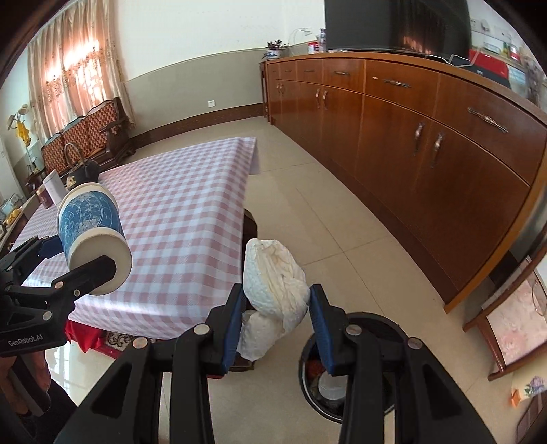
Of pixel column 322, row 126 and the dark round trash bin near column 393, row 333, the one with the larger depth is pixel column 322, row 126.
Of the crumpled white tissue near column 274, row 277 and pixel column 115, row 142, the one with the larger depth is pixel column 115, row 142.
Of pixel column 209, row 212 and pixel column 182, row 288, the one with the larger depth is pixel column 209, row 212.
